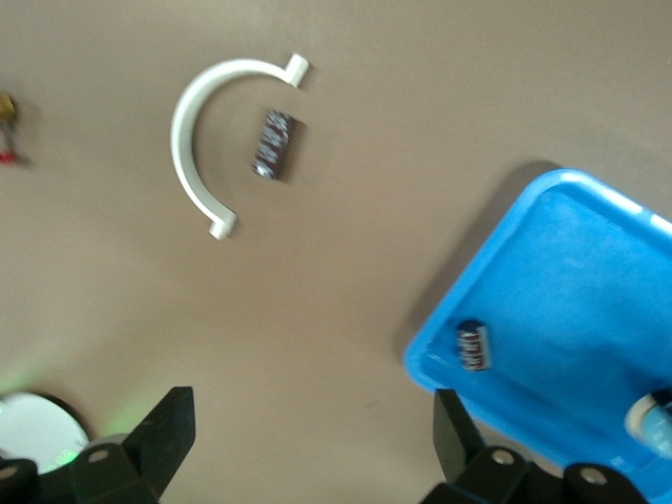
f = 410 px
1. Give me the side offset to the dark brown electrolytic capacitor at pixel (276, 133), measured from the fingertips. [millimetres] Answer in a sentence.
Measured left/right from the fingertips, the dark brown electrolytic capacitor at pixel (276, 133) sits 49 millimetres left.
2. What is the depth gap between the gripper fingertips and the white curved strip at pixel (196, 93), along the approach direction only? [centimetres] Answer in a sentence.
In the gripper's forward direction, the gap from the tips to the white curved strip at pixel (196, 93) measures 24.7 centimetres.
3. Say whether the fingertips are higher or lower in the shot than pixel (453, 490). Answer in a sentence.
In the shot, the fingertips appear higher than pixel (453, 490).
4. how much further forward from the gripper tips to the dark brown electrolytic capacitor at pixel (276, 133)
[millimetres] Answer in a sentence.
In the gripper's forward direction, the gap from the tips to the dark brown electrolytic capacitor at pixel (276, 133) measures 233 millimetres.
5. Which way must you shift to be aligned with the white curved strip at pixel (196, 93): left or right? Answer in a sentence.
Aligning the TCP with the white curved strip at pixel (196, 93) requires a shift to the left.
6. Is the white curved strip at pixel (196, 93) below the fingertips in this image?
No.
